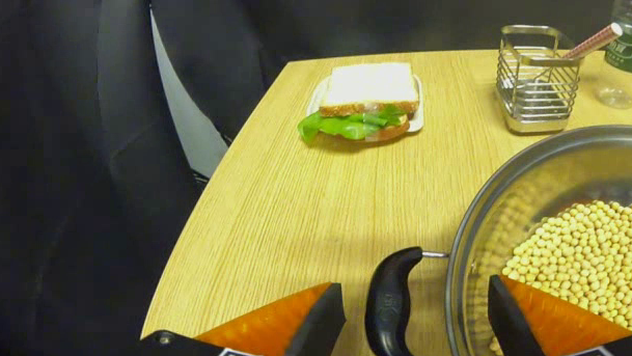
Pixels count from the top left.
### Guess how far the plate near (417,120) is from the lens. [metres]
0.33 metres

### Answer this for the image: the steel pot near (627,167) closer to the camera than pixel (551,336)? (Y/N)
N

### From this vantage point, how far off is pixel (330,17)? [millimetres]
559 millimetres

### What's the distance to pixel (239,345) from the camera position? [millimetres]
99 millimetres

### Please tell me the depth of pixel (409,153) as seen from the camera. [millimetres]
313 millimetres

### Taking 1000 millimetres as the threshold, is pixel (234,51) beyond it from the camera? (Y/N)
N

